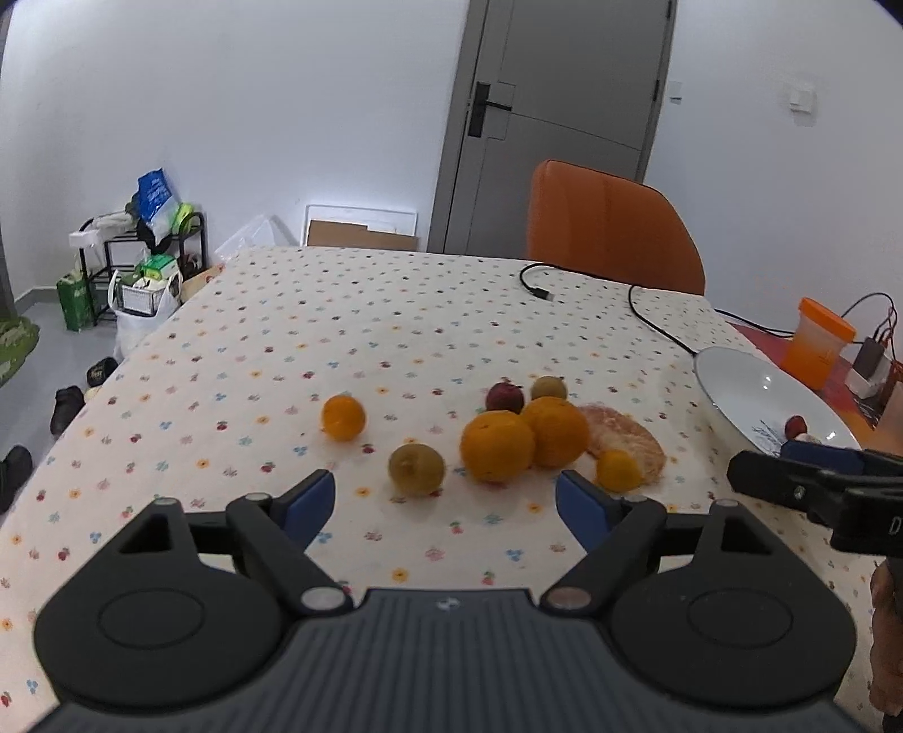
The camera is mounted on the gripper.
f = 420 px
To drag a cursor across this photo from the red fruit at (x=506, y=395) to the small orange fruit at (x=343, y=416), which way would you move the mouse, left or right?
left
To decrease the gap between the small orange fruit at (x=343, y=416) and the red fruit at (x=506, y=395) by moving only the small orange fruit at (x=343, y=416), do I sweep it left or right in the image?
right
